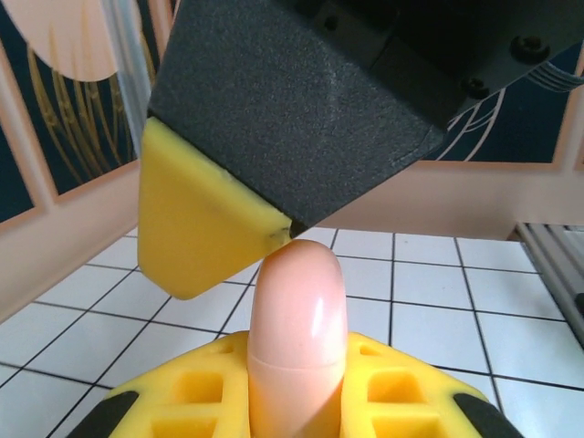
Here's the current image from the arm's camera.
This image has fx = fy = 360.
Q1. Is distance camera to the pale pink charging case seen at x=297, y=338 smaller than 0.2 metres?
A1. Yes

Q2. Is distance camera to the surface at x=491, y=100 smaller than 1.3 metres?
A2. Yes

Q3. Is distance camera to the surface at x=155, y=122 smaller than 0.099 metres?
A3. Yes

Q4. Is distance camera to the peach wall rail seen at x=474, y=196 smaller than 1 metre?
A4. Yes

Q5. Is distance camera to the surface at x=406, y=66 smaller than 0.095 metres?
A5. Yes

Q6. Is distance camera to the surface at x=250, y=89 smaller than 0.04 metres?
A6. No

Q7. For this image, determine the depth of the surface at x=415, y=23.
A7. Around 0.069 metres

